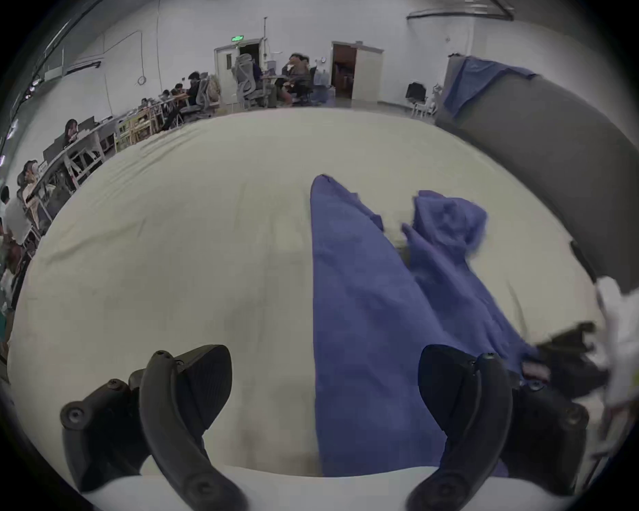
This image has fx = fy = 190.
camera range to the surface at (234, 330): 5.4 inches
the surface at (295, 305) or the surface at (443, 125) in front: the surface at (295, 305)
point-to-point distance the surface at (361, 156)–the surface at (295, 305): 13.3 inches
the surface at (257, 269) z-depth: 6.9 inches
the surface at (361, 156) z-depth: 14.2 inches
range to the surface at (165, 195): 10.3 inches
